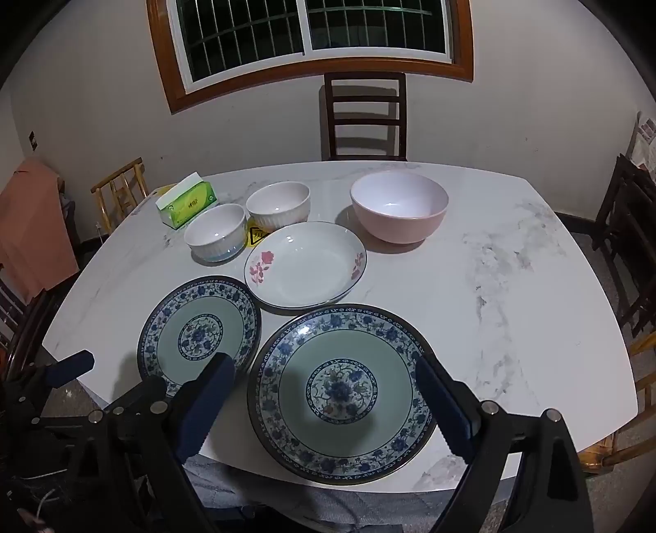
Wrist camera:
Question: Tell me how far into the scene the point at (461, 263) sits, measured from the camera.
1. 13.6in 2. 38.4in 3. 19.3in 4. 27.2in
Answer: 1

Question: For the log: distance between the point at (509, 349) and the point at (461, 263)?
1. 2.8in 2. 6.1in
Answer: 2

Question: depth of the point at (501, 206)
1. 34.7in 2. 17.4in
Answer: 2

